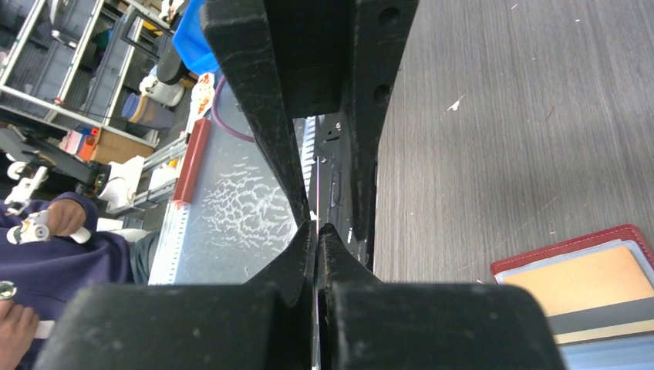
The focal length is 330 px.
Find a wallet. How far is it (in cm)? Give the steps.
Position in the image: (587, 275)
Opposite edges: (566, 241), (593, 340)
Span in pixels = sqrt((593 - 566)^2 + (340 - 241)^2) = 103 px
True span: about 7.0 cm
Depth = focal length * true span / span in pixels = 330 * 7.0 / 103 = 22.4 cm
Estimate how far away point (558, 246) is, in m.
0.262
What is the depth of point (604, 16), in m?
0.296
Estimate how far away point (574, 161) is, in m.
0.278
